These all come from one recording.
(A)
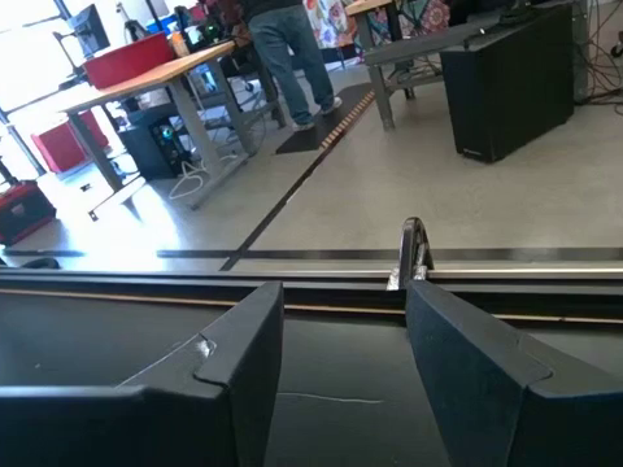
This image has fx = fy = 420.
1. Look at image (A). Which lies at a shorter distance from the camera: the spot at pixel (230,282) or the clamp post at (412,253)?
The clamp post at (412,253).
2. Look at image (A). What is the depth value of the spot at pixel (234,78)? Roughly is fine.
3.8 m.
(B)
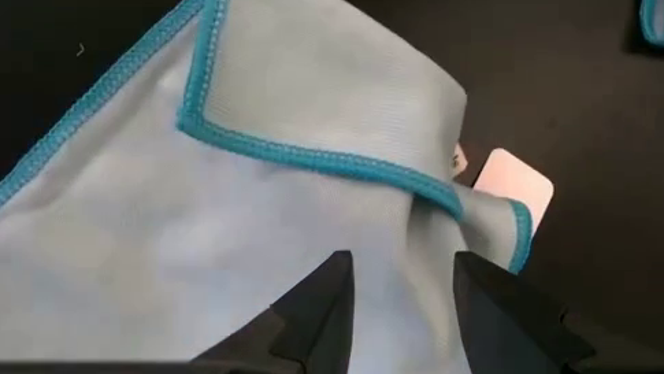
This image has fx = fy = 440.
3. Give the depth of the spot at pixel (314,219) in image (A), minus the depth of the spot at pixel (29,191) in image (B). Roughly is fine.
2.1 m.
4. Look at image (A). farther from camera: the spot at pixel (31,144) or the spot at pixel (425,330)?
The spot at pixel (31,144).
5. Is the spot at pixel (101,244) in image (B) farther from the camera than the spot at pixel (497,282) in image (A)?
No.
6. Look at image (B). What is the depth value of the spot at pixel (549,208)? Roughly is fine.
0.2 m.
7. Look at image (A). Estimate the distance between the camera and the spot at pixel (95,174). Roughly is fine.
4.7 m.
